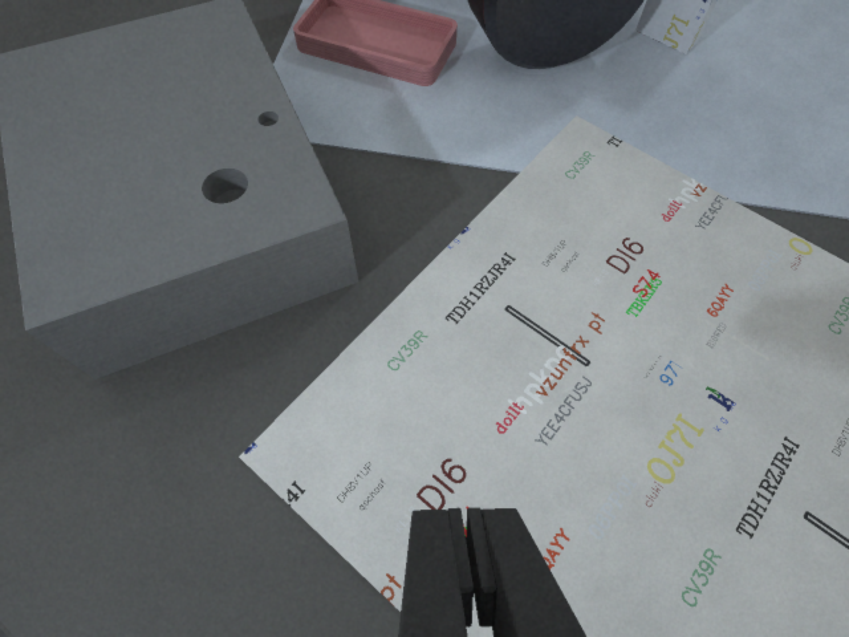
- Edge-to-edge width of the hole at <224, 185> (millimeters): 16
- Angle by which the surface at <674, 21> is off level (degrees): 90
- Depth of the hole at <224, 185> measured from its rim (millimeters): 11
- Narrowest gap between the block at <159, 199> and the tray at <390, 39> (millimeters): 23
